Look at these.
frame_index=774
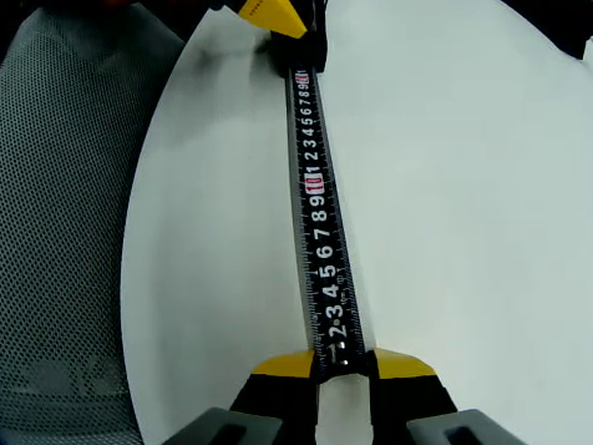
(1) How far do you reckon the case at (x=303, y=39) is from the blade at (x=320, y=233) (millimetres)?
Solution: 148 mm.
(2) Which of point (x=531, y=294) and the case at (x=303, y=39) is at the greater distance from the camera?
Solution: The case at (x=303, y=39).
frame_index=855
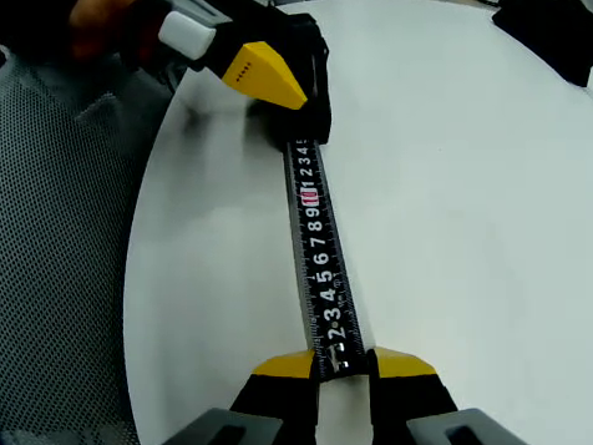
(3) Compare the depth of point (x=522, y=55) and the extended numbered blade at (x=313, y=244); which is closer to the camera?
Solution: The extended numbered blade at (x=313, y=244).
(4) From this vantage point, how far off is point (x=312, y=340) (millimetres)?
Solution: 127 mm.
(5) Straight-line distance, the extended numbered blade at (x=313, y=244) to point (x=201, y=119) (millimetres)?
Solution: 182 mm.
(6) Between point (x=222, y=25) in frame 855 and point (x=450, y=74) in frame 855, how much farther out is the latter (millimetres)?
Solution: 100 mm.
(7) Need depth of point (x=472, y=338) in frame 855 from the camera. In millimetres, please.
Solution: 112 mm.
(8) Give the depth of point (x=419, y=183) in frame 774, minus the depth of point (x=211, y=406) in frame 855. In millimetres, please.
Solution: 30 mm.
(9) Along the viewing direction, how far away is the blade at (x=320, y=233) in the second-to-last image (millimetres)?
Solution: 136 mm.
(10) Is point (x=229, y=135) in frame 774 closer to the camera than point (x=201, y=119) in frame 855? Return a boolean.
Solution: True
